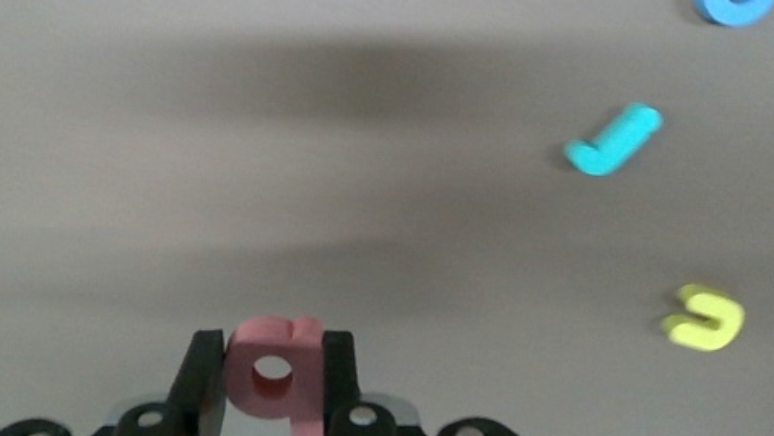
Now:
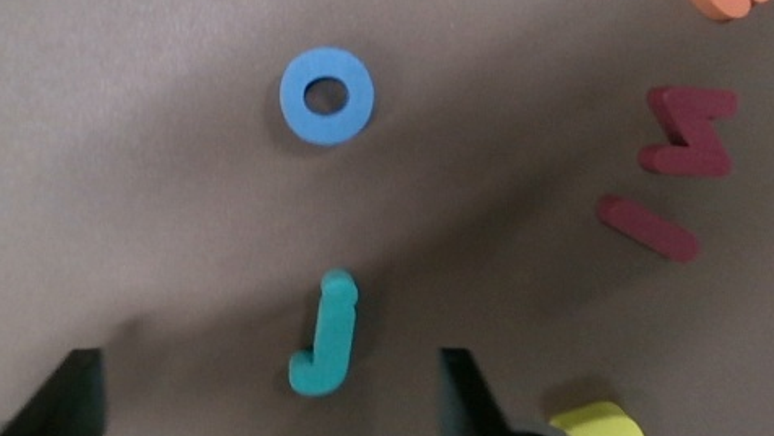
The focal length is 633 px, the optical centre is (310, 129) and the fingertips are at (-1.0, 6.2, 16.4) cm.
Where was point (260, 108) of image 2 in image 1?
out of view
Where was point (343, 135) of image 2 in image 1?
[738, 20]
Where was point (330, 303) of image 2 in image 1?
[629, 120]
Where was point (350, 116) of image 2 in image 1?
[750, 7]
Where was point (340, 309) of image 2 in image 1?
[635, 127]
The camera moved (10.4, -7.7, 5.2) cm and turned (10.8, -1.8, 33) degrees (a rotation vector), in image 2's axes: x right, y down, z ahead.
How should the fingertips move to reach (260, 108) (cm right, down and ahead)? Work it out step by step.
In image 1: out of view, so can't triangulate
Depth by eye ≈ 17.1 cm
Right of the camera = (x − centre x) × depth / focal length = (260 − 310) × 17.1 / 633 = -1.4 cm
Down from the camera = (y − centre y) × depth / focal length = (108 − 129) × 17.1 / 633 = -0.6 cm
From the fingertips = (right, down, depth) − fingertips = (-1.4, -0.6, 17.1) − (-1.0, 6.2, 16.4) = (-0.4, -6.8, 0.7) cm
Between the fingers? no
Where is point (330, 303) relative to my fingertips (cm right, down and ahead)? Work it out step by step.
In image 1: (629, 120)
Lens distortion: small
With the camera's turn undone = (629, 120) rotated by (-10.8, 1.8, -33) degrees = (626, 54)
Shift in x = 626 − 330 = 296 px
Pixels from centre = 626 − 310 = 316 px
Depth = (focal length × move right − pixels from centre × move ahead) / shift = (633 × 10.4 − 316 × 5.2) / 296 = (6583.2 − 1643.2) / 296 = 4940 / 296 = 16.7 cm
Right of the camera = (x − centre x) × depth / focal length = (330 − 310) × 16.7 / 633 = 0.5 cm
Down from the camera = (y − centre y) × depth / focal length = (303 − 129) × 16.7 / 633 = 4.6 cm
From the fingertips = (right, down, depth) − fingertips = (0.5, 4.6, 16.7) − (-1.0, 6.2, 16.4) = (1.5, -1.6, 0.3) cm
Between the fingers? maybe
